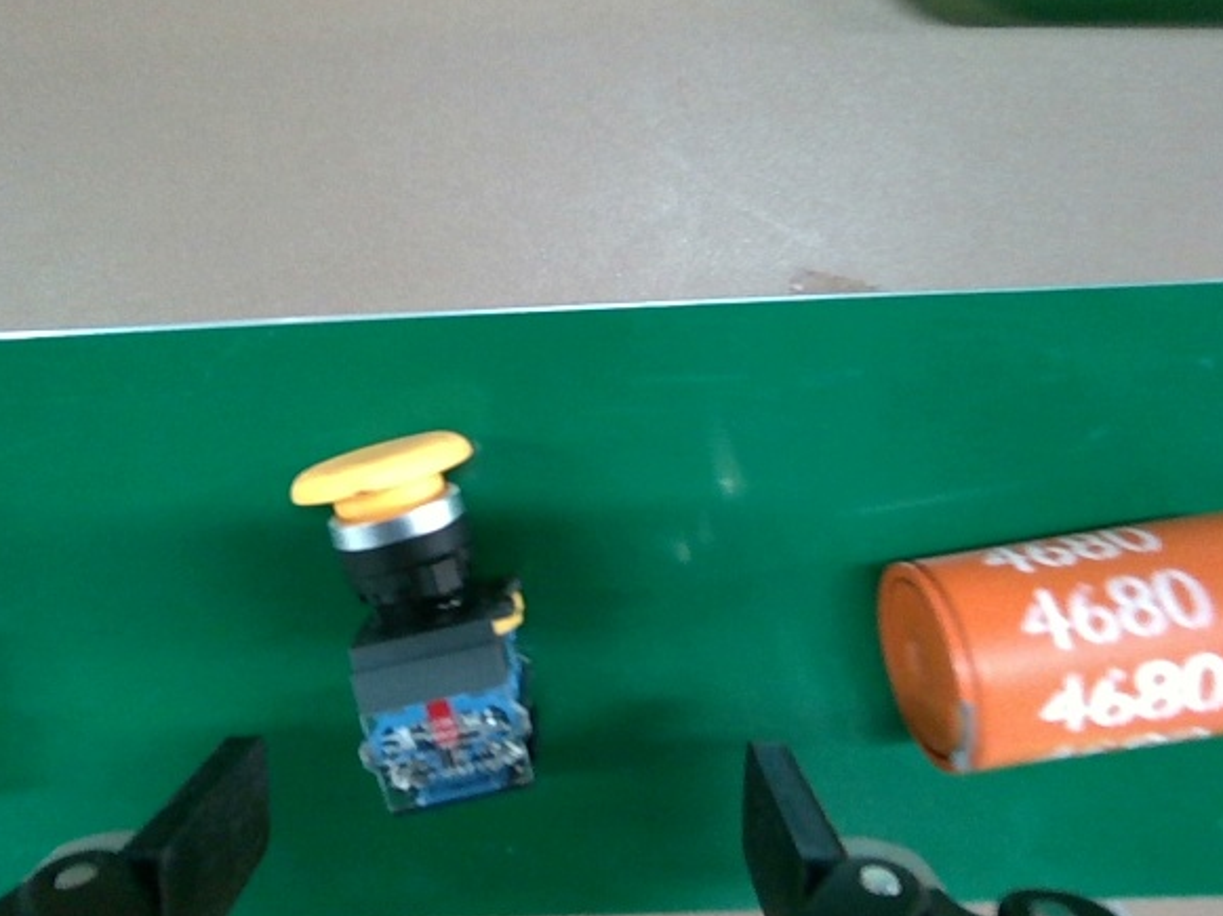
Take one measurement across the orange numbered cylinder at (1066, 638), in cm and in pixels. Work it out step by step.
Physical size: about 4.4 cm
Edges: (1052, 538), (1083, 753)
Size in pixels = sqrt((1083 - 1052)^2 + (753 - 538)^2) = 217 px
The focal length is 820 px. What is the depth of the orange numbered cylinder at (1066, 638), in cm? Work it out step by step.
Depth = focal length * physical size / size in pixels = 820 * 4.4 / 217 = 16.6 cm
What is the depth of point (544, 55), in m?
0.25
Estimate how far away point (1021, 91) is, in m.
0.25
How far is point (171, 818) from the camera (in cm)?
12.0
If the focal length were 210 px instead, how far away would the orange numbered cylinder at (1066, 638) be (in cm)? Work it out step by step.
Depth = focal length * physical size / size in pixels = 210 * 4.4 / 217 = 4.3 cm
